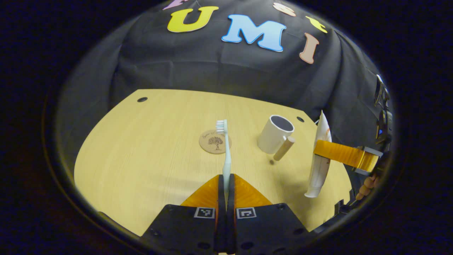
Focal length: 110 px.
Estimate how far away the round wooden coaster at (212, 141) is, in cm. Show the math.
Physical size ≈ 7.7 cm
Edge pixels: (199, 141), (224, 141)
Apparent size = 224 − 199 = 25 px
Depth = focal length × physical size ÷ apparent size = 110 × 7.7 ÷ 25 = 33.9 cm
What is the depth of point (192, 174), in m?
0.24
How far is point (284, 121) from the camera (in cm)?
33.1
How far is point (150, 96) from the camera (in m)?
0.55
